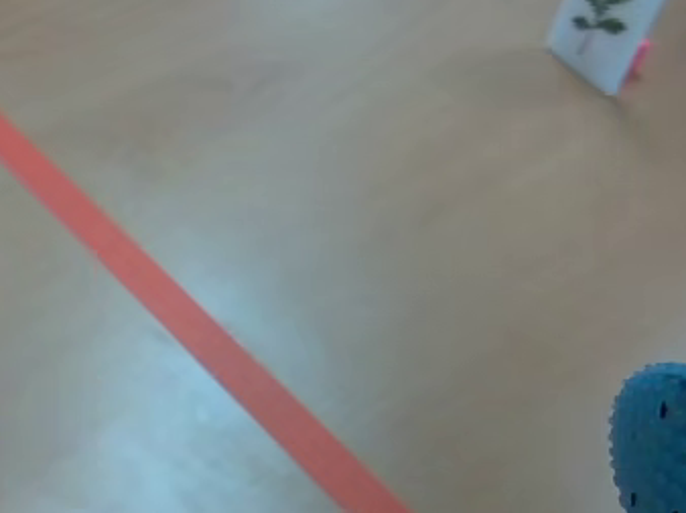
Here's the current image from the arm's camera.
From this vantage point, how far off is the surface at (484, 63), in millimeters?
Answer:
around 508 millimeters
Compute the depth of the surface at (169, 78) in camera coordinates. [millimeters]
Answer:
around 447 millimeters
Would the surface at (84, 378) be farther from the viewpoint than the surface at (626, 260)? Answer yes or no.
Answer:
no
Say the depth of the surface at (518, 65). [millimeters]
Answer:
around 511 millimeters
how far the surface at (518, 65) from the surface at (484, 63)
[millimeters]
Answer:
around 21 millimeters
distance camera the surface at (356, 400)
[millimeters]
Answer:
around 320 millimeters
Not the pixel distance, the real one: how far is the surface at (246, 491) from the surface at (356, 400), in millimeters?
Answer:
around 60 millimeters
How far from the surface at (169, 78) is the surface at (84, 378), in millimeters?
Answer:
around 203 millimeters
